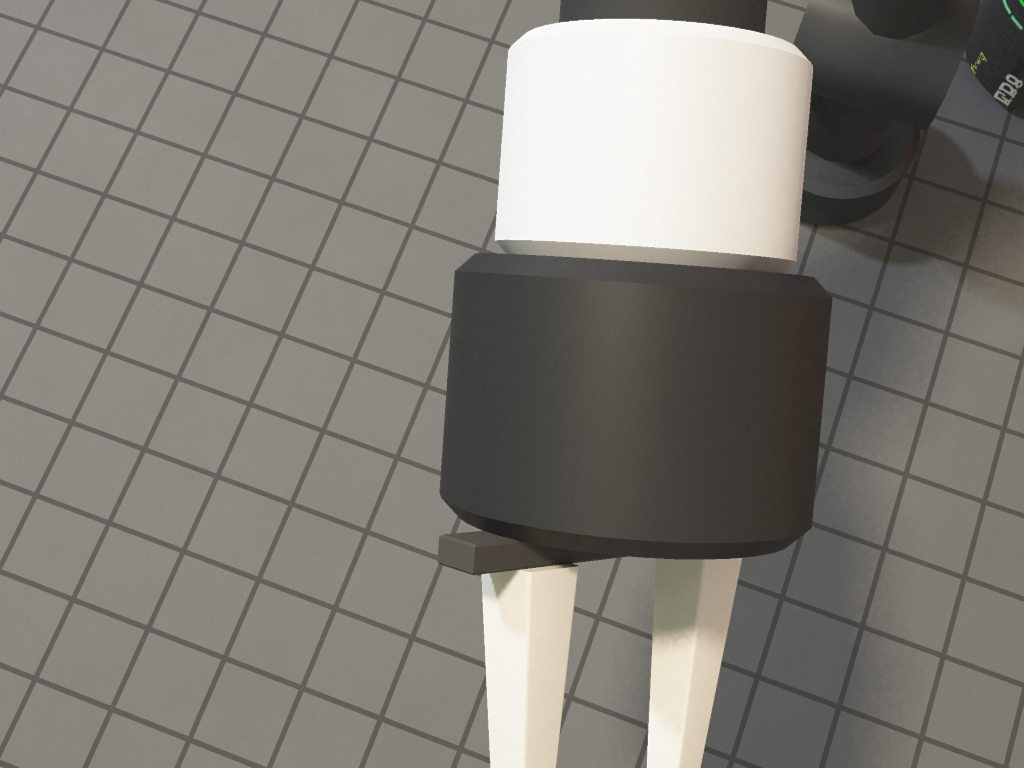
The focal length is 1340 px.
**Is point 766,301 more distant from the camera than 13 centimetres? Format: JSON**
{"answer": true}

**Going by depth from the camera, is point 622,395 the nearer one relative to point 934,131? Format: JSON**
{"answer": true}

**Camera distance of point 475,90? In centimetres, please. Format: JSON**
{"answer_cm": 63.2}

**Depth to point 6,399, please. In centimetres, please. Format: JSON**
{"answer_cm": 58.3}

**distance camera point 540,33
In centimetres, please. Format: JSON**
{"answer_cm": 26.3}

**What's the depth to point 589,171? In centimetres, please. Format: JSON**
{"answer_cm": 25.4}

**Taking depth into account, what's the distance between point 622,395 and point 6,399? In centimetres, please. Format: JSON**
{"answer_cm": 41.4}

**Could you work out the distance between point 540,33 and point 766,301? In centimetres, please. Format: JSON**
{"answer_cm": 6.9}

